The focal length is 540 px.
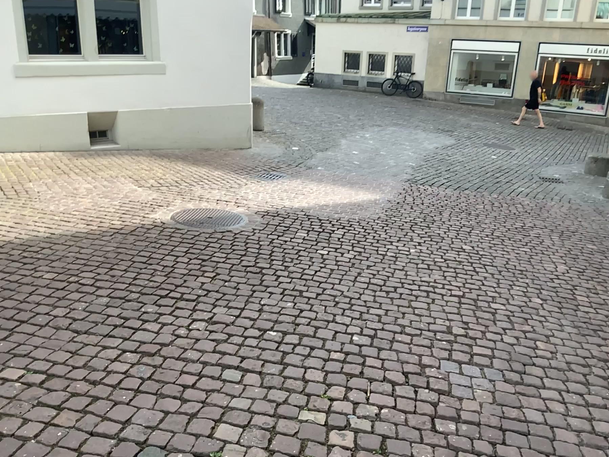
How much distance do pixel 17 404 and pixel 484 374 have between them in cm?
215

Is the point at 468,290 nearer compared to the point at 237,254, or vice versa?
the point at 468,290

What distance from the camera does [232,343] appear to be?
2834mm

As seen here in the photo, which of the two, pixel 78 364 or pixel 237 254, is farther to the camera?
pixel 237 254

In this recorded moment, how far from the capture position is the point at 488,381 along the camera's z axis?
8.80ft

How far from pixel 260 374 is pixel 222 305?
77 cm

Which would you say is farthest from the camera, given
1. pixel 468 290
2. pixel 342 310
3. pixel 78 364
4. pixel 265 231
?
pixel 265 231

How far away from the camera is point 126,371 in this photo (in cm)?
248

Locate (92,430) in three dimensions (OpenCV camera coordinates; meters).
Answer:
(-0.81, 0.77, 2.07)

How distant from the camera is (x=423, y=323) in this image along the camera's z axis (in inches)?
128

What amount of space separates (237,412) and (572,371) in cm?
180

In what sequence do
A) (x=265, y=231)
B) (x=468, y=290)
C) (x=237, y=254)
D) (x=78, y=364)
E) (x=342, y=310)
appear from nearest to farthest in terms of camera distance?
(x=78, y=364) → (x=342, y=310) → (x=468, y=290) → (x=237, y=254) → (x=265, y=231)

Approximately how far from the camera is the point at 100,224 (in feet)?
15.3

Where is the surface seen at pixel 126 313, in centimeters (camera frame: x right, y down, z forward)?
(-101, 48, 304)

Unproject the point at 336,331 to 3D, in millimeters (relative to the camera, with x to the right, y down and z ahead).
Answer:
(184, 583, 3065)

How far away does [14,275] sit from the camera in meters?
3.42

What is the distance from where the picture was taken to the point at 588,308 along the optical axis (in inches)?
148

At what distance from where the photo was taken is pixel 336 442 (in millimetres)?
2127

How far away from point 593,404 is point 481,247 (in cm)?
242

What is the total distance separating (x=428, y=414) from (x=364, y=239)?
2.53 m

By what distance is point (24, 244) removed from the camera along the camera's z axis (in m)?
3.98

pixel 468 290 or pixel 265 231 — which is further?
pixel 265 231

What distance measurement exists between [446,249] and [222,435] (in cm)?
310
